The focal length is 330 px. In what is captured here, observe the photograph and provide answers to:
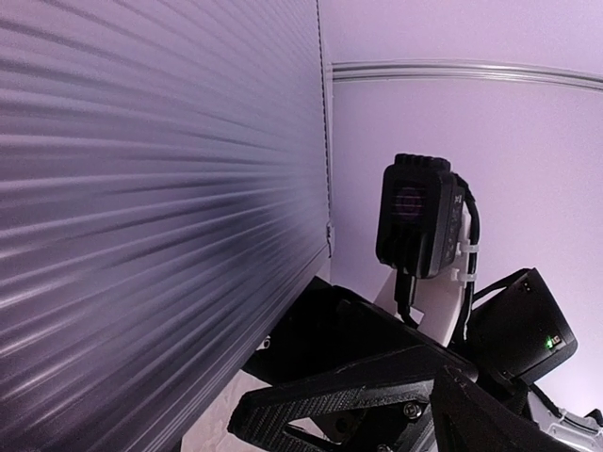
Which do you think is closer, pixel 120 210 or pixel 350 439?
pixel 120 210

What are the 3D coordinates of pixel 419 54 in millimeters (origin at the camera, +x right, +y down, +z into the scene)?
(235, -345, 577)

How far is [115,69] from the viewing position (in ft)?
0.222

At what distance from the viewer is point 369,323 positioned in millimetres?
154

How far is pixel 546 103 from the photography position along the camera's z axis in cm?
54.5

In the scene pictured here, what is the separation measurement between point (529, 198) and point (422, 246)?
58.2 cm

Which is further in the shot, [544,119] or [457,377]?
[544,119]

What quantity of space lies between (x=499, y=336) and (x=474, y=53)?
597 mm

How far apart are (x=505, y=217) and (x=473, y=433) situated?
61.2cm

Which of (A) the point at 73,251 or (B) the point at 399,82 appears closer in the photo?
(A) the point at 73,251

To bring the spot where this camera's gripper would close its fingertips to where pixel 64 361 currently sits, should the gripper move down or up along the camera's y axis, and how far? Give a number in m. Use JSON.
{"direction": "up", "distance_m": 0.022}

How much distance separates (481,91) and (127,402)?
29.15 inches

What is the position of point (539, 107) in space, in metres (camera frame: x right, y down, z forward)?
(0.503, -0.252, 0.550)

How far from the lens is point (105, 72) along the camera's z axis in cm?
6.5

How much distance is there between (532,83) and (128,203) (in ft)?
2.578

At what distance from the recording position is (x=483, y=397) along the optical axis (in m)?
0.068

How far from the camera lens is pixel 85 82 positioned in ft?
0.196

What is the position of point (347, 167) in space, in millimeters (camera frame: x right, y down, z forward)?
(88, -117, 645)

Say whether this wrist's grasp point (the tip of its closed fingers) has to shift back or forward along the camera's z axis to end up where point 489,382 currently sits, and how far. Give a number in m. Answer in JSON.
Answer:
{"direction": "forward", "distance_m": 0.078}

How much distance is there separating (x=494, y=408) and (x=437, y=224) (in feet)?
0.263

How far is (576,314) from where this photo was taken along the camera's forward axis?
50.9 centimetres

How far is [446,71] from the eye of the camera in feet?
1.945

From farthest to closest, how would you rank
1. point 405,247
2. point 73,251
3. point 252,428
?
point 405,247 > point 252,428 > point 73,251

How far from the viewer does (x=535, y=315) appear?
6.37 inches

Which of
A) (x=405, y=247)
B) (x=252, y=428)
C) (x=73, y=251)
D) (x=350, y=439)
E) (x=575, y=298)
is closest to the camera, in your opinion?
(x=73, y=251)

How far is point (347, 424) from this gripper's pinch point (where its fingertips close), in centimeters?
3.4

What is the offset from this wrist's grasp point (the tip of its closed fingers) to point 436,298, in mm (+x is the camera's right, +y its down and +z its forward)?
(62, -17, 53)
